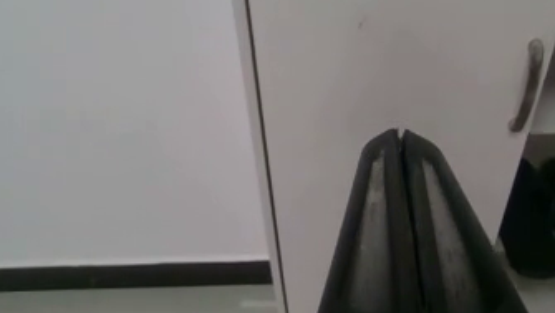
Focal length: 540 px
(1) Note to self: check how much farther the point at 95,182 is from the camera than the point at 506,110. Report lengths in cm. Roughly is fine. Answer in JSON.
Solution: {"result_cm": 45}
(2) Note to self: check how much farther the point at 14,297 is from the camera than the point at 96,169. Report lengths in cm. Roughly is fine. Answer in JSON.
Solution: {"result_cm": 20}
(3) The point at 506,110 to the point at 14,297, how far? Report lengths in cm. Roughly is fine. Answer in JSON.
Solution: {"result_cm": 97}
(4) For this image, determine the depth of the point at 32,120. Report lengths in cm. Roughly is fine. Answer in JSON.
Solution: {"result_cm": 81}
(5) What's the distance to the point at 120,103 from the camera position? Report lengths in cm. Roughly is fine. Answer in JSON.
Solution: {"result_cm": 78}
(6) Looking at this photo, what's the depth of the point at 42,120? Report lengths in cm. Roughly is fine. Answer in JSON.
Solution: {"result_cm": 80}
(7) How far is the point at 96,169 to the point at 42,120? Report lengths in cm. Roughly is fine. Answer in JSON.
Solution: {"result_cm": 11}
